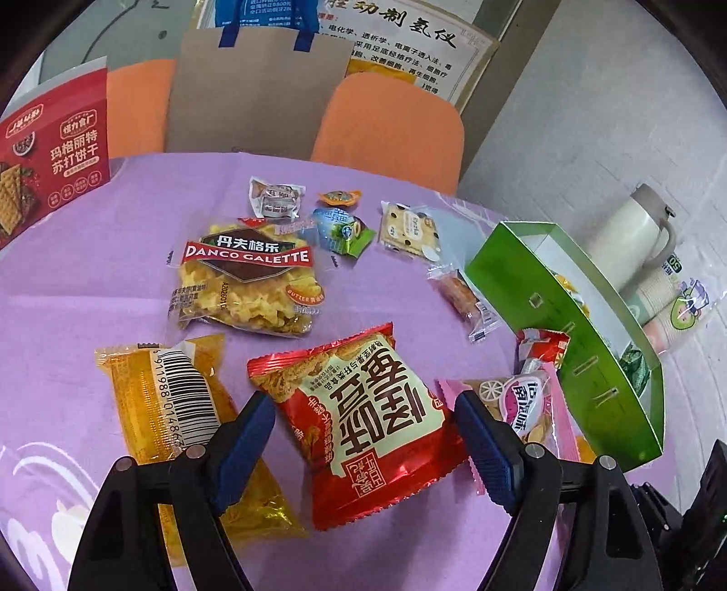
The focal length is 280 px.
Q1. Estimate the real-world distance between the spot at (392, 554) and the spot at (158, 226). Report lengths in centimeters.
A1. 28.3

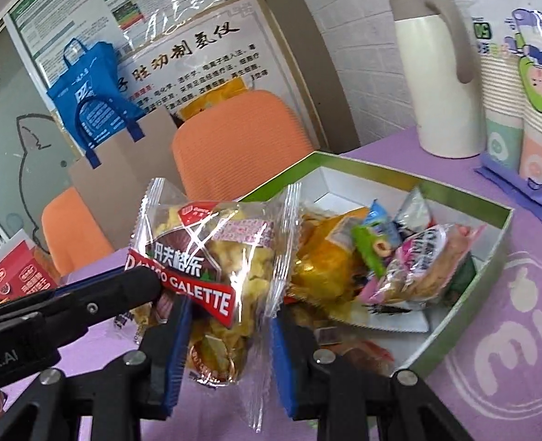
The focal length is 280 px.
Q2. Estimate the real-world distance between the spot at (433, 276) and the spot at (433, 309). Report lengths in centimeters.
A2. 5.0

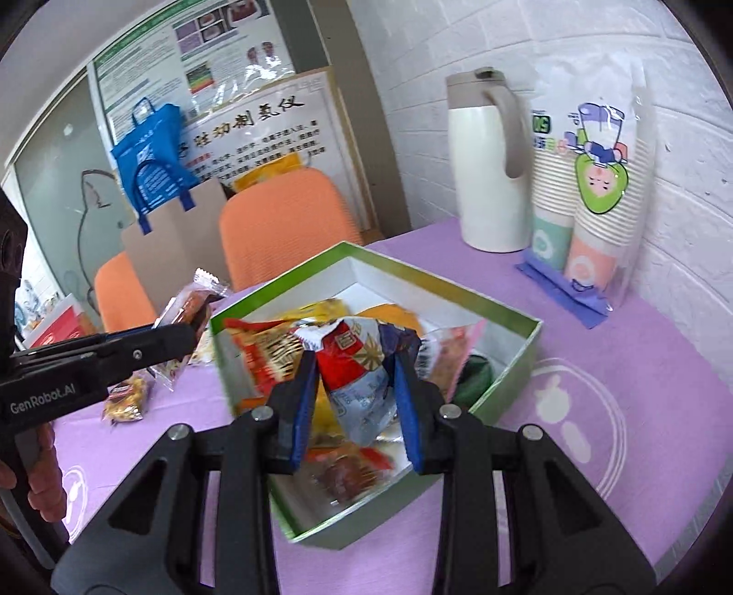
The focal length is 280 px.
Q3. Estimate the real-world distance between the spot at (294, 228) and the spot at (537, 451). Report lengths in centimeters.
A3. 72.2

